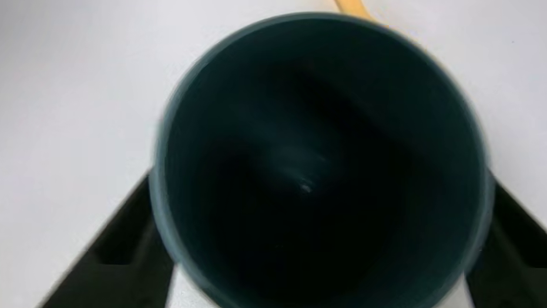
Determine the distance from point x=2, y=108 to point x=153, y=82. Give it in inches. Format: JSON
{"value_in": 3}
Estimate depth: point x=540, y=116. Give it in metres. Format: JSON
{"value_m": 0.24}
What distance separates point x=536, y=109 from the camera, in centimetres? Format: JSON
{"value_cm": 24}
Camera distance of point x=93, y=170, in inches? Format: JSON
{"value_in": 7}
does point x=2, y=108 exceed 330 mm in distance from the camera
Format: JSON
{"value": false}
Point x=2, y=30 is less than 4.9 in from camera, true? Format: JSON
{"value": false}
